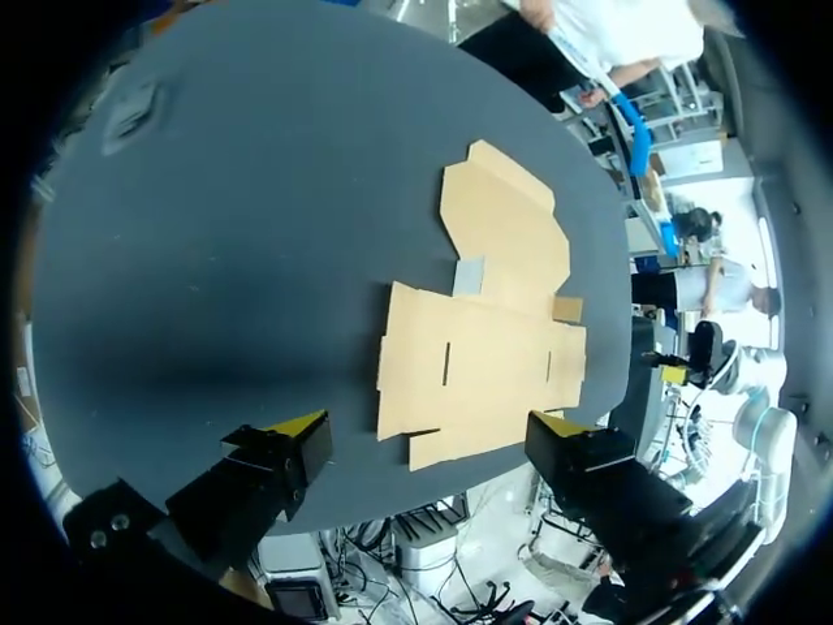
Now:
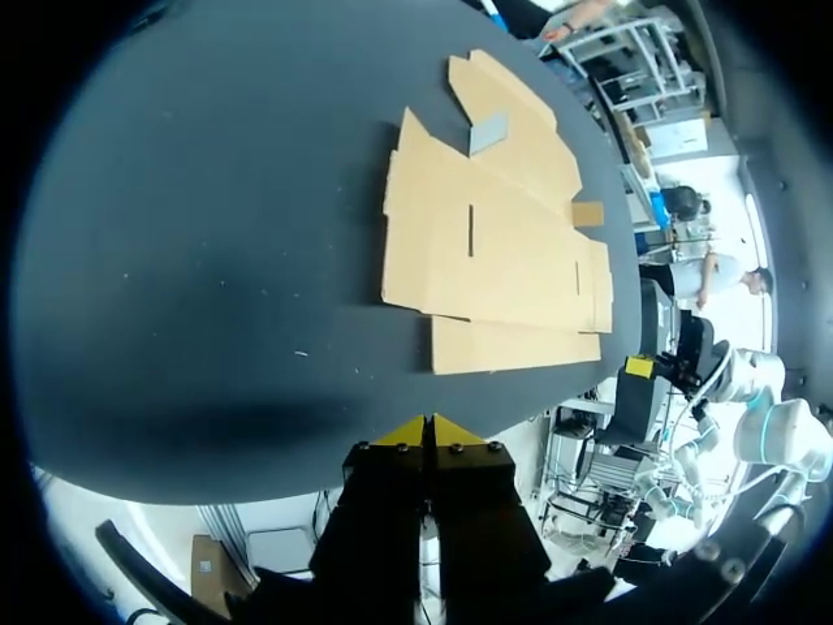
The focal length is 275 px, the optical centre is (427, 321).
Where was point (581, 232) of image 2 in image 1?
[560, 322]
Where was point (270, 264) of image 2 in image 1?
[305, 417]
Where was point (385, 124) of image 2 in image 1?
[378, 284]
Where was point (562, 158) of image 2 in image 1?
[553, 248]
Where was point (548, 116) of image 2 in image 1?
[546, 198]
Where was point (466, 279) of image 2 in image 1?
[439, 403]
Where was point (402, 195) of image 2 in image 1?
[390, 366]
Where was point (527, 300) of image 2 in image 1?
[492, 403]
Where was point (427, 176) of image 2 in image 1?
[411, 332]
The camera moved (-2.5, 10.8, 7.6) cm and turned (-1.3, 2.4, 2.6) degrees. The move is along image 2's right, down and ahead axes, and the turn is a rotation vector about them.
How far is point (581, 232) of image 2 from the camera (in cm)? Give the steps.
Same point in image 1: (560, 322)
Lens distortion: too large to triangulate
Depth ≈ 33.5 cm
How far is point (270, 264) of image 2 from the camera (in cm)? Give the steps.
Same point in image 1: (305, 417)
Lens distortion: too large to triangulate
Depth ≈ 12.2 cm
